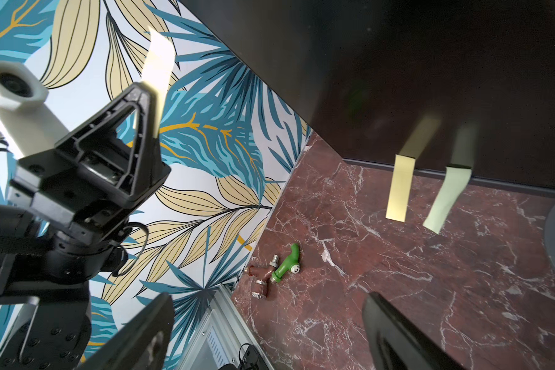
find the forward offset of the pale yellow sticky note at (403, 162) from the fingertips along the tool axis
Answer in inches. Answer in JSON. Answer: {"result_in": 6.5}
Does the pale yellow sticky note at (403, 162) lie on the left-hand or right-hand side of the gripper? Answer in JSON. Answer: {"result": "right"}
